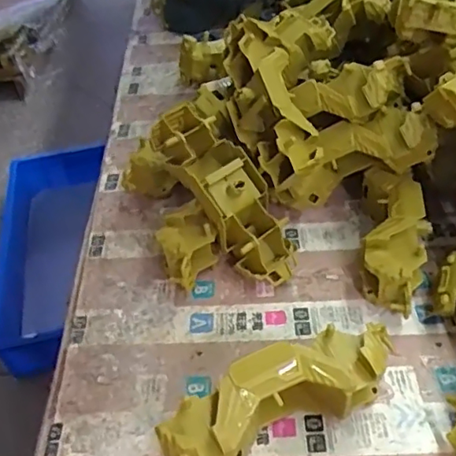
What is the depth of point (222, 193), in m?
0.48
